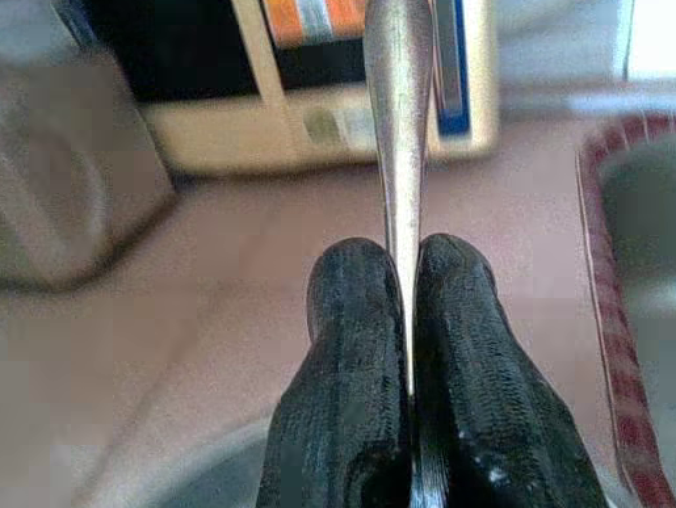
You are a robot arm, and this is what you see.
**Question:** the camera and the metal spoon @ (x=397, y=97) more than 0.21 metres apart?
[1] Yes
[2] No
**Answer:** 2

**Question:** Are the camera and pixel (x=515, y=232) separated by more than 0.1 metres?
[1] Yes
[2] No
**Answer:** 1

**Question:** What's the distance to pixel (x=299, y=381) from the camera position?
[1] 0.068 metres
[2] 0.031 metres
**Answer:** 1

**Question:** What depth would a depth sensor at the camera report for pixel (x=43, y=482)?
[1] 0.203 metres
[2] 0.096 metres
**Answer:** 1

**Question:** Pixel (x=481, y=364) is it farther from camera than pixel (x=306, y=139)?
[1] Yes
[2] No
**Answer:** 2

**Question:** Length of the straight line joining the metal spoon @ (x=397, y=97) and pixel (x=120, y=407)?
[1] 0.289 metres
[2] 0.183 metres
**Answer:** 2

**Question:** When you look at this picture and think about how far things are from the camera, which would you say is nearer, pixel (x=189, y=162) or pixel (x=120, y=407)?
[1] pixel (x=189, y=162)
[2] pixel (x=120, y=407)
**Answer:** 2

